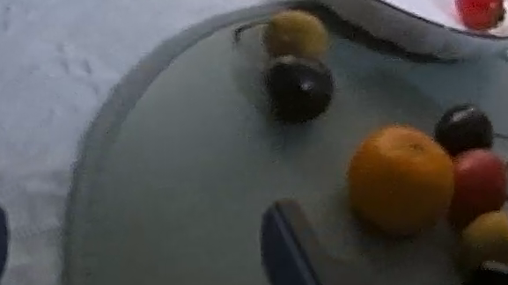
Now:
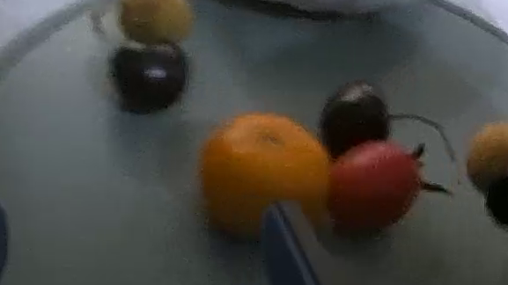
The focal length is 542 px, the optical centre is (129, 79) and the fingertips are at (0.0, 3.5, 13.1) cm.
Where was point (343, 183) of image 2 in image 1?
[461, 191]
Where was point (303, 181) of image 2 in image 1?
[439, 185]
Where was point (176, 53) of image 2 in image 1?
[323, 71]
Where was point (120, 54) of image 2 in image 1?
[274, 67]
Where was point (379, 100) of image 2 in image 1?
[487, 120]
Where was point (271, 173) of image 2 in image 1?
[416, 177]
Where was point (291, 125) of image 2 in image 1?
[426, 138]
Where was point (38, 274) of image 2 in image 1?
[186, 263]
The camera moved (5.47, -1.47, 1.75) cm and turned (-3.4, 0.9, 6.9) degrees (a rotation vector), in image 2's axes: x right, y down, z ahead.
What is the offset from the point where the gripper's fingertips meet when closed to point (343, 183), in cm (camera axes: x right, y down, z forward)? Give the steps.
In image 1: (461, 191)
Lens distortion: too large to triangulate
Depth: about 14.9 cm
Right of the camera: about 6.3 cm
Down from the camera: about 3.1 cm
Offset = (right, down, depth) - fingertips = (6.3, 3.1, 14.9) - (0.0, 3.5, 13.1) = (6.3, -0.4, 1.8) cm
If I closed now, would that point be between the fingertips? no
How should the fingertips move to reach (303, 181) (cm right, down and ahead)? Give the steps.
In image 1: (439, 185)
Lens distortion: too large to triangulate
Depth: about 14.1 cm
Right of the camera: about 4.7 cm
Down from the camera: about 2.8 cm
Offset = (right, down, depth) - fingertips = (4.7, 2.8, 14.1) - (0.0, 3.5, 13.1) = (4.7, -0.7, 1.0) cm
If I closed now, would that point be between the fingertips? maybe
